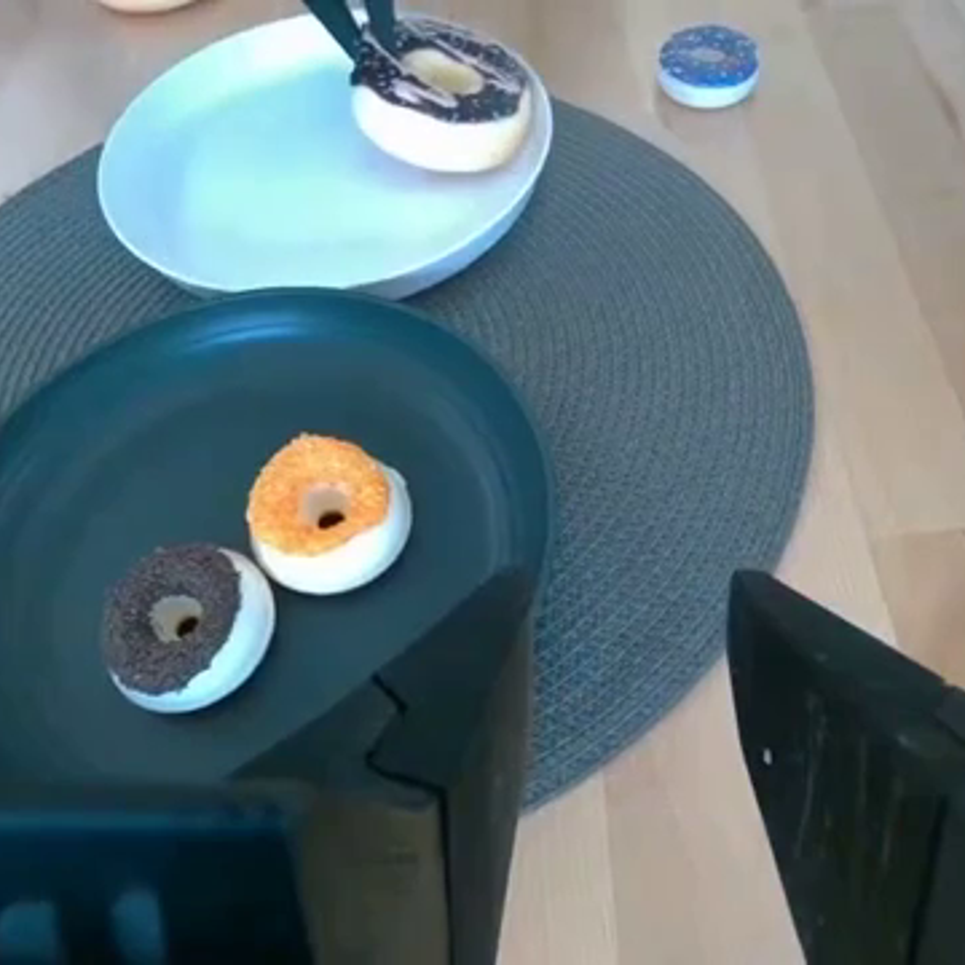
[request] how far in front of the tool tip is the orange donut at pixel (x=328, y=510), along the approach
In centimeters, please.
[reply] 15.6
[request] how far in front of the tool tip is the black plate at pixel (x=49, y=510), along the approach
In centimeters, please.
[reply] 16.8
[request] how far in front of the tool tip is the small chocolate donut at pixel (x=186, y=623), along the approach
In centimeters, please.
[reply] 12.3
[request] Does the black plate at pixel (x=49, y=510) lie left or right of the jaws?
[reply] left
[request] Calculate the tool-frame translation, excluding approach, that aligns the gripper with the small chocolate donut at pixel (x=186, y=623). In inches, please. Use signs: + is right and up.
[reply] [-4.6, -2.8]
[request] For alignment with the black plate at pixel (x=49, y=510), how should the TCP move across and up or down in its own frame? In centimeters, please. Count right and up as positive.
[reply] [-17.8, -5.5]
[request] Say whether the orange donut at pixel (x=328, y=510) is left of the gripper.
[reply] yep
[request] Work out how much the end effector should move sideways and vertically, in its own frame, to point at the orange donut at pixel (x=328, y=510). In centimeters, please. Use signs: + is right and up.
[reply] [-8.2, -4.9]
